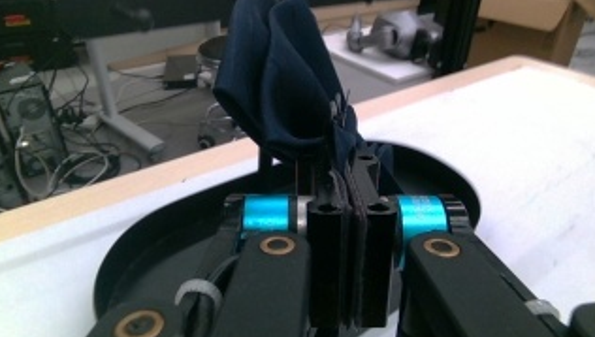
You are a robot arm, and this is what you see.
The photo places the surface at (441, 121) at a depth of 50.6 cm.
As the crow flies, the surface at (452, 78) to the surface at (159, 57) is 217.6 cm.
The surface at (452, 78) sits 68.4 cm from the camera.
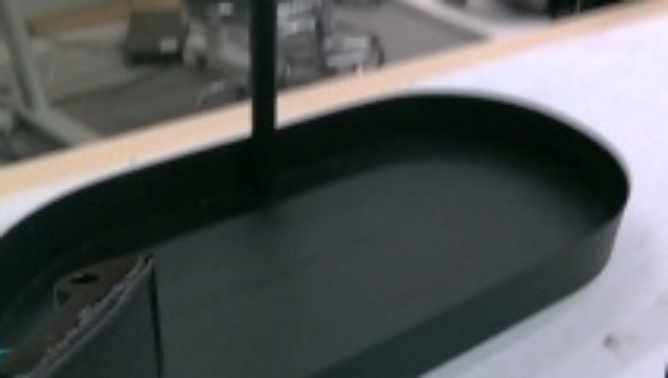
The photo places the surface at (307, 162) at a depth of 37.7 cm.
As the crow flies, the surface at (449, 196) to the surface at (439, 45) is 208.1 cm.
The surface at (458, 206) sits 35.1 cm from the camera.
